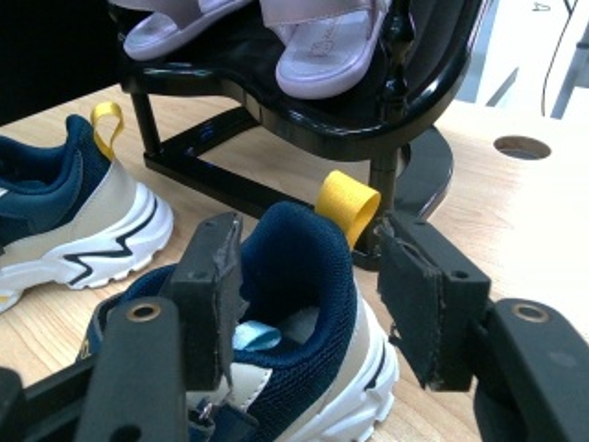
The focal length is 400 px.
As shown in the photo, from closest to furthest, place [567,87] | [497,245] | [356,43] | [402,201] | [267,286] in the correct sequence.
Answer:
[267,286] → [356,43] → [497,245] → [402,201] → [567,87]

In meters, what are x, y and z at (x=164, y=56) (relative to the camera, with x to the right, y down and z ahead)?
(-0.100, -0.126, 0.301)

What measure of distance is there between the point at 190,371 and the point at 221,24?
1.013ft

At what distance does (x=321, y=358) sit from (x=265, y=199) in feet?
0.657

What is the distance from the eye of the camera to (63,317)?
0.252 m

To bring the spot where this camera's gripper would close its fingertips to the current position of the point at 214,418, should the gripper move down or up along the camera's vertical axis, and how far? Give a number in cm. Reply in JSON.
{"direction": "down", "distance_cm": 4.8}

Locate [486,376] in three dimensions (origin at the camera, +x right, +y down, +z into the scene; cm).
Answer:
(3.3, 2.7, 7.0)

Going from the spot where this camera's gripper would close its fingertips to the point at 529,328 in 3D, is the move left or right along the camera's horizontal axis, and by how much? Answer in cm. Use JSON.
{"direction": "right", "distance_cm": 3.3}

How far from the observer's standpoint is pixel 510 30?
1684mm

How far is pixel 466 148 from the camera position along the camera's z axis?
0.402m

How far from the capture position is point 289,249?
6.45 inches

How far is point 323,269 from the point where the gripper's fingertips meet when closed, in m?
0.041

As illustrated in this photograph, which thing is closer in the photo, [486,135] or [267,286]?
[267,286]

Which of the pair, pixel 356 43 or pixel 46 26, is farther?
pixel 46 26

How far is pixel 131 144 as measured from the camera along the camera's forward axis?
0.442 m

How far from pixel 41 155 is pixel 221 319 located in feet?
0.867

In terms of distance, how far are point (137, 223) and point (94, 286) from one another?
0.052m

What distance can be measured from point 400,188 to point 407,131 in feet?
0.384

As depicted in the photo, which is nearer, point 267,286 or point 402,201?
point 267,286

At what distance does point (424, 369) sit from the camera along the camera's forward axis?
81 mm

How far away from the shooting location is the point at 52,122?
502 mm

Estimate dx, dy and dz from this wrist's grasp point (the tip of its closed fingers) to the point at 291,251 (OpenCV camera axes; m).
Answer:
(-0.005, 0.006, 0.051)

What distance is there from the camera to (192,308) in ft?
0.235

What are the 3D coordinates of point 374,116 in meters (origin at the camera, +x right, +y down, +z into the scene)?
(0.043, -0.056, 0.217)

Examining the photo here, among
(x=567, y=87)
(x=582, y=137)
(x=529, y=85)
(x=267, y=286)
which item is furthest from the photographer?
(x=529, y=85)

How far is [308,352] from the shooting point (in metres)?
0.138

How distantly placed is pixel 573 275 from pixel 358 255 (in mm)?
139
